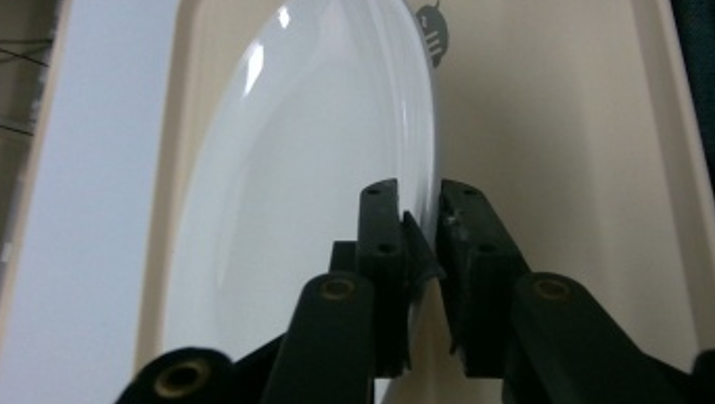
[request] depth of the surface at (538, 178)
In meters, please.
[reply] 0.153 m
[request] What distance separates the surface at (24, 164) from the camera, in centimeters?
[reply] 147.9 cm
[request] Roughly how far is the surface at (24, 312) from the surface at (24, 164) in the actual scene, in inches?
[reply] 53.9 in
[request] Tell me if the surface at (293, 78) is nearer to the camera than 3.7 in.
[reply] nope
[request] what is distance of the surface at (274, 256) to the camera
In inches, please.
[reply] 8.1 in
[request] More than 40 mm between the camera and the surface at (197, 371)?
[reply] yep
